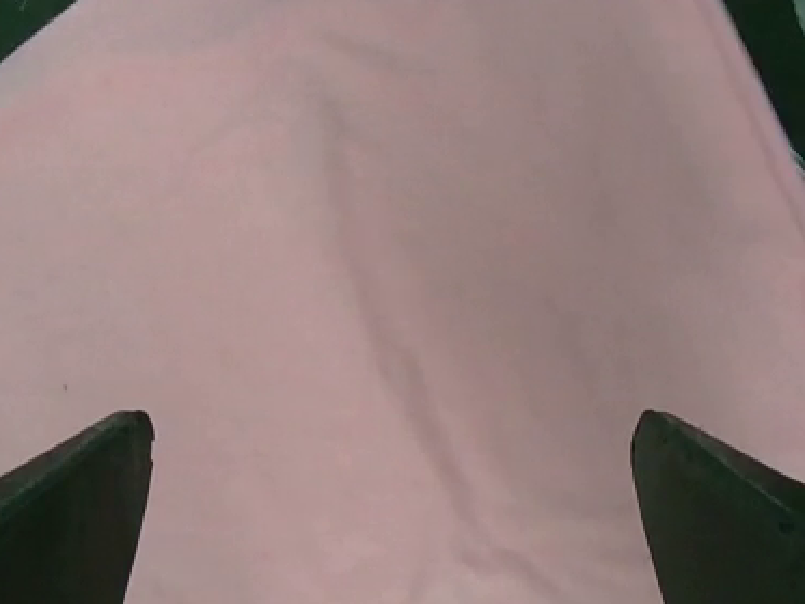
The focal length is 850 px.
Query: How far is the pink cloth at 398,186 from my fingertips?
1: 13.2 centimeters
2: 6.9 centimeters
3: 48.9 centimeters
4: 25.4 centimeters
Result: 4
